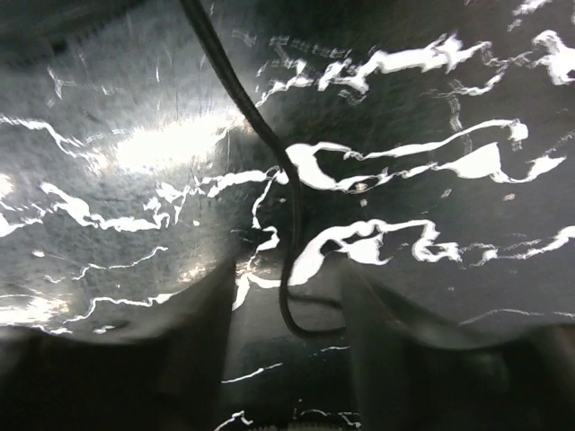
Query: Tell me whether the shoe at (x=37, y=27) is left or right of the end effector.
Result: left
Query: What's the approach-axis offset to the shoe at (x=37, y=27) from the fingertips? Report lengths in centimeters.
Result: 3.6
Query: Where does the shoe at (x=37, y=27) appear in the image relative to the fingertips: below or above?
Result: above
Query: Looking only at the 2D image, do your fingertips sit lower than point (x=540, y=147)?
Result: yes
